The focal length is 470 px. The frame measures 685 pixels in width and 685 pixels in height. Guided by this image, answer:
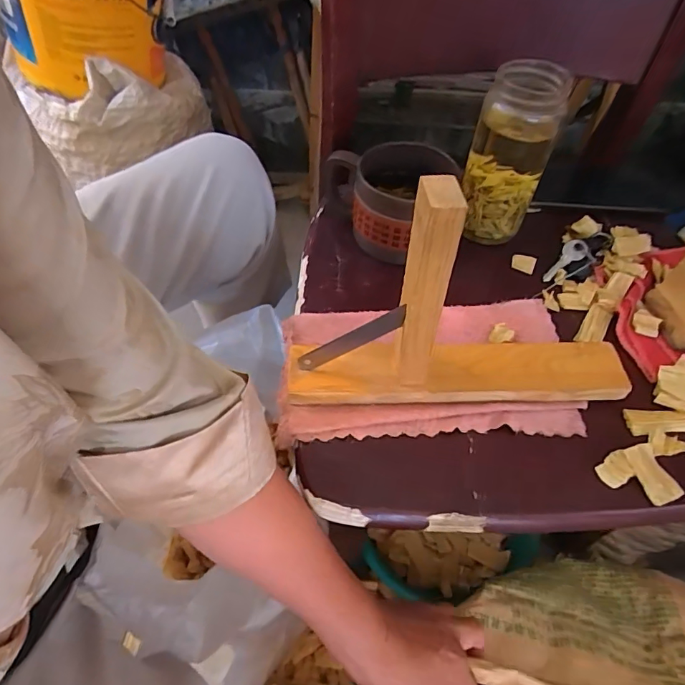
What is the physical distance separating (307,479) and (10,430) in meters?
0.219

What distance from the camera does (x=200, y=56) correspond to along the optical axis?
941 millimetres

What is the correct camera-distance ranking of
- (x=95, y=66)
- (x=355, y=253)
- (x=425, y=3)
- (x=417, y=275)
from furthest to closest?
(x=95, y=66) > (x=425, y=3) > (x=355, y=253) > (x=417, y=275)

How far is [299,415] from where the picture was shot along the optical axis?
361 mm

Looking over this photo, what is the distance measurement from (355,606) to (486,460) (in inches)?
5.42

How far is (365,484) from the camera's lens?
33.4 cm

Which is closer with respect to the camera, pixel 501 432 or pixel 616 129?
pixel 501 432

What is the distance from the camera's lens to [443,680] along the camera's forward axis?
0.338 m

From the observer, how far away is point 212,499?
276 millimetres

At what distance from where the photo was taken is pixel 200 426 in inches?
10.33

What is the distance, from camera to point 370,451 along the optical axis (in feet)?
1.154

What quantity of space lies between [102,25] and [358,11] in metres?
0.395

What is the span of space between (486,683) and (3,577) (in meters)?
0.382

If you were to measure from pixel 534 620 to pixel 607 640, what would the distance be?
0.078 meters

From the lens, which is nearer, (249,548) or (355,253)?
(249,548)

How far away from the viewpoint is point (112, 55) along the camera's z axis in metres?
0.732

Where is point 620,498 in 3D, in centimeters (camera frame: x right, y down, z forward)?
(19.7, 11.0, 33.6)

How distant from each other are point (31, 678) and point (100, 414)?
0.175 metres

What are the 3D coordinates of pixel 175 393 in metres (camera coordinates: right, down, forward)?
(-0.090, 0.027, 0.255)

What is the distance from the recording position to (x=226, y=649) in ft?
1.860

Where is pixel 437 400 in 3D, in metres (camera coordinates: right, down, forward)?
(0.073, 0.045, 0.366)

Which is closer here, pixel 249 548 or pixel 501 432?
pixel 249 548

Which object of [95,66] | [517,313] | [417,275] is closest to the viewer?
[417,275]
